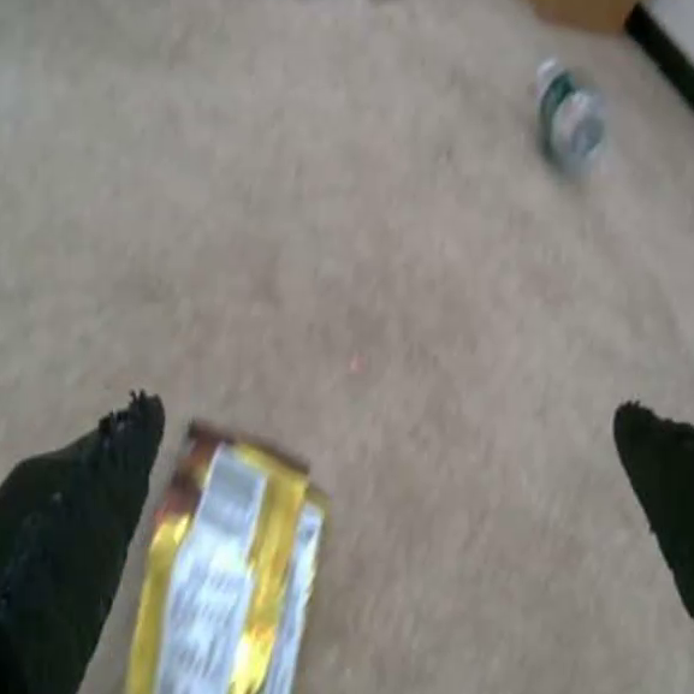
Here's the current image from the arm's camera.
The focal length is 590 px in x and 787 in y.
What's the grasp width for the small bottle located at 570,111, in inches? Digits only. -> 2.6
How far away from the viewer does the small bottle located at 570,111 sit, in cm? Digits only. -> 64.3
